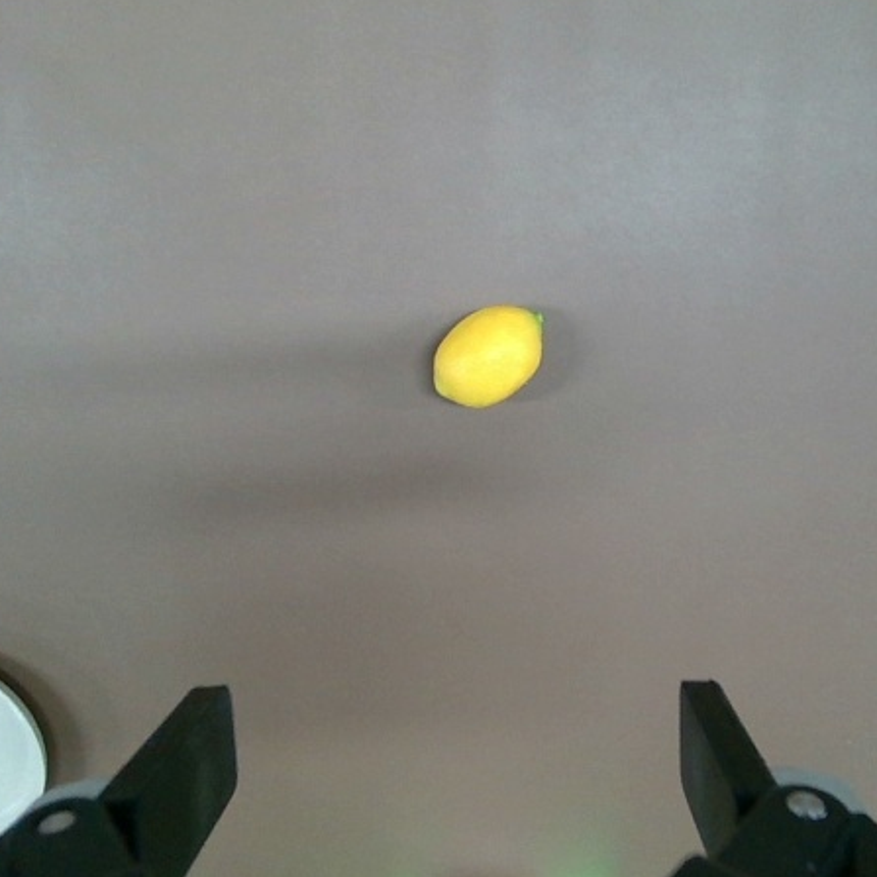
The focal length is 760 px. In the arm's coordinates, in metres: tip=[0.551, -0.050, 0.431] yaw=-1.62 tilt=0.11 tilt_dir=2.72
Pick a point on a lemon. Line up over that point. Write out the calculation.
Lemon: at (489, 356)
Spot straight below the gripper: (509, 384)
Gap right in the image ≈ -0.013 m
Gap up in the image ≈ 0.021 m
Image right, in the arm's axes = (cos(yaw), sin(yaw)) = (cos(-1.62), sin(-1.62)) = (-0.049, -0.999)
Image up, in the arm's axes = (-sin(yaw), cos(yaw)) = (0.999, -0.049)
Move = gap right · image right + gap up · image up = -0.013 · (-0.049, -0.999) + 0.021 · (0.999, -0.049) = (0.022, 0.012) m
New position = tip + move = (0.551, -0.050) + (0.022, 0.012) = (0.573, -0.038) m
Length of the move = √(0.022² + 0.012²) = 0.025 m
Already lined up (within 0.02 m)? 0.025 ≥ 0.02, so no
